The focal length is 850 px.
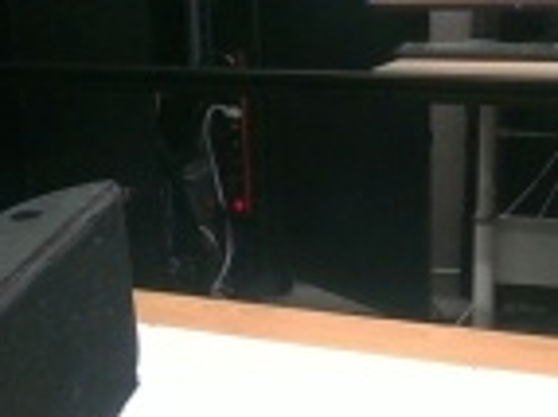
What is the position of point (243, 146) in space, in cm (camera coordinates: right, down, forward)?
(-9.0, -17.7, 241.3)

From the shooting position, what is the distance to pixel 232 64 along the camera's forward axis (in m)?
2.40

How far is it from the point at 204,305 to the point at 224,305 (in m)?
0.01

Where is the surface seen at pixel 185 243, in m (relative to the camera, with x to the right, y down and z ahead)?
(-0.222, 0.084, 2.167)

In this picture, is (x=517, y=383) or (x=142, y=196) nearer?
(x=517, y=383)

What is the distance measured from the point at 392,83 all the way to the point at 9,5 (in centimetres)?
77.5

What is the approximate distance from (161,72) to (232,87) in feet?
0.39

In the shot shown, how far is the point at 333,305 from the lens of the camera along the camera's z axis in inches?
92.75

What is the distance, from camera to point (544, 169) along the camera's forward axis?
2131 mm

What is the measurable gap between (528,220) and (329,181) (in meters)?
0.62

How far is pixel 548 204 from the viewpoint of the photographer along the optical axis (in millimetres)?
2192

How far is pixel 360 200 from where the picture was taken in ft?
7.39

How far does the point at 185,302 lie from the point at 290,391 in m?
0.20

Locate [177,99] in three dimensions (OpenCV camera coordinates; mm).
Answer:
(-247, -278, 2191)

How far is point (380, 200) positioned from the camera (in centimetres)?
220.4

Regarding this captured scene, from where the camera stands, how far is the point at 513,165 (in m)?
2.19

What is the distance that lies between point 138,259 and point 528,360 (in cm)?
145.7

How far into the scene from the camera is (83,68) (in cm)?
141.9

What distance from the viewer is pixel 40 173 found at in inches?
69.73
